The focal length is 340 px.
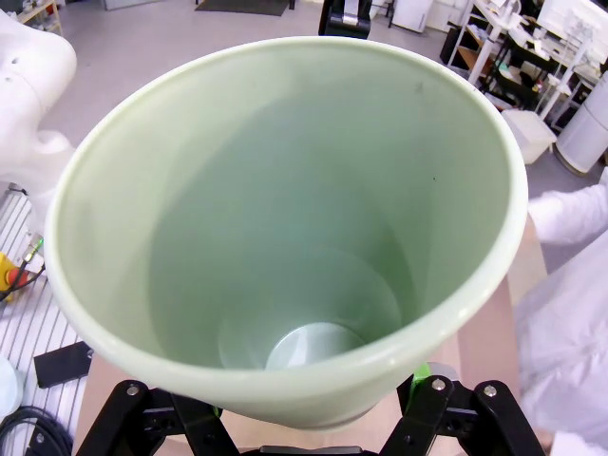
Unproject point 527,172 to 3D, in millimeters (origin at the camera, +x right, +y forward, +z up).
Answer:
(1555, 2028, 460)

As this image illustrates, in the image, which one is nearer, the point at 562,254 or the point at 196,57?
the point at 562,254

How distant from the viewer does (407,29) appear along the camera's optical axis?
120.02 inches

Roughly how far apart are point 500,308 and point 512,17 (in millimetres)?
2497

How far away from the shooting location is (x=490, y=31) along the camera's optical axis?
6.628 feet

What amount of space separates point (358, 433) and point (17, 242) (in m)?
0.765

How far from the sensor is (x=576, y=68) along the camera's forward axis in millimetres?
1802

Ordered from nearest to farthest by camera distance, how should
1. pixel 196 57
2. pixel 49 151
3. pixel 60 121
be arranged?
1. pixel 49 151
2. pixel 60 121
3. pixel 196 57

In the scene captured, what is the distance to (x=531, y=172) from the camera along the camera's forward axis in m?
2.034

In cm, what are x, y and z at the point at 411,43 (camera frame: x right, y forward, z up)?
(103.7, 286.9, 189.7)

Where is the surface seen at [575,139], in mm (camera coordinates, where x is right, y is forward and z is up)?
(2110, 2018, 774)

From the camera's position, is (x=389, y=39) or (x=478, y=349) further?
(x=389, y=39)

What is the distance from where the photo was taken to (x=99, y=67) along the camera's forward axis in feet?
7.095

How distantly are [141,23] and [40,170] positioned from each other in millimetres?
3216

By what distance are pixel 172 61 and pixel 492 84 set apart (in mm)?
2448

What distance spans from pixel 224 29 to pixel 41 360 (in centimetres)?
295.3

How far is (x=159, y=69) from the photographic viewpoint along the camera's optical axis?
2.158 metres

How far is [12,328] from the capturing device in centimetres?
48.5

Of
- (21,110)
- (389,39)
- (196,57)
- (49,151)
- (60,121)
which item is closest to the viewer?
(21,110)

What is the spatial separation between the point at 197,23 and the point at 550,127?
130.33 inches

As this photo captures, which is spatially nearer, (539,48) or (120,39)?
(539,48)

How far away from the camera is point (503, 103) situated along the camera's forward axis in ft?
7.279

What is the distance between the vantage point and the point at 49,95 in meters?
0.357
